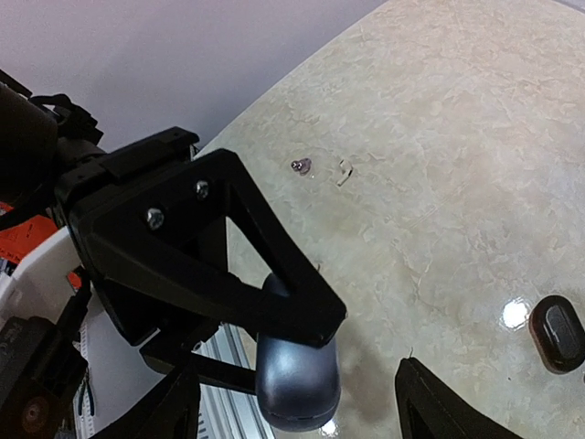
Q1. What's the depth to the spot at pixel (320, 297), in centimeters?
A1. 9.0 cm.

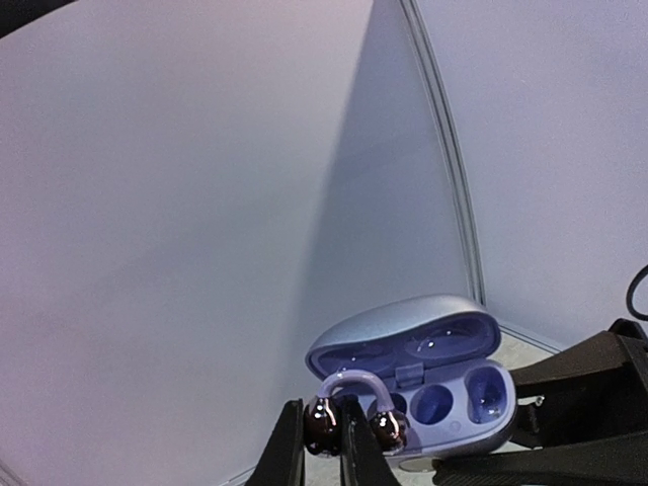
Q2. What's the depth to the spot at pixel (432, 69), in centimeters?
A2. 66.5 cm.

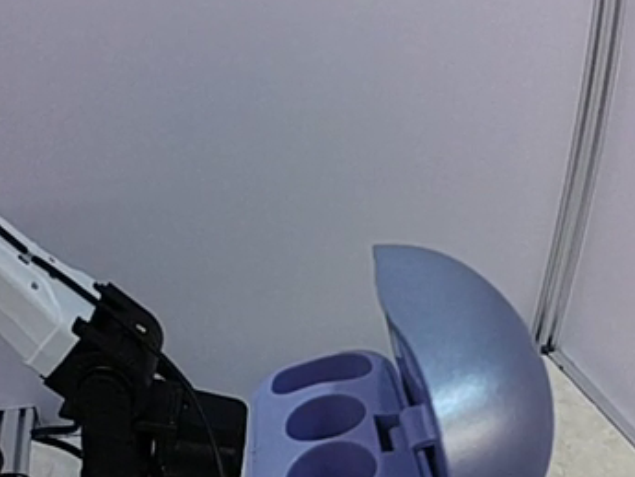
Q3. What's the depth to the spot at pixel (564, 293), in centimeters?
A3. 86.3 cm.

